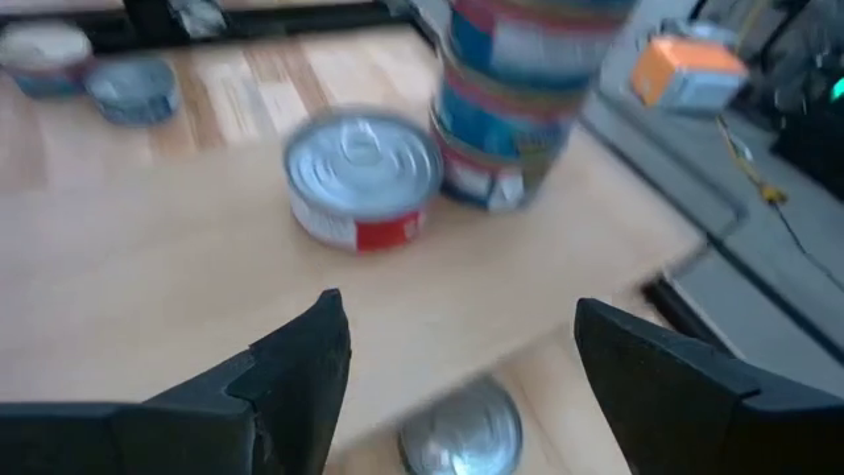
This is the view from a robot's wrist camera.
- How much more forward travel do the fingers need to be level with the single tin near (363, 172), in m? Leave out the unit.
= 0.133
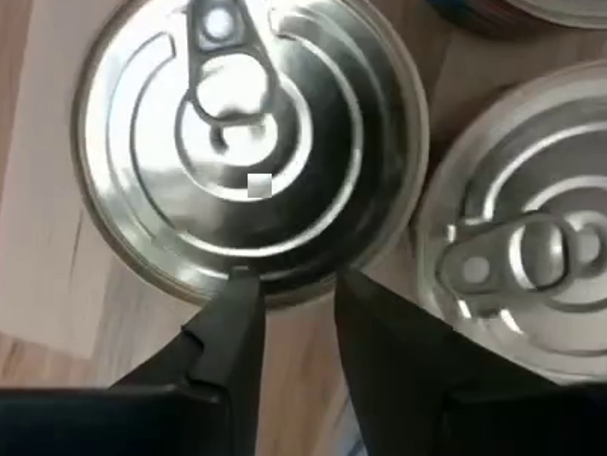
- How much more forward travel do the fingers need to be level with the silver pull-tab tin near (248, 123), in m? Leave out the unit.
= 0.032
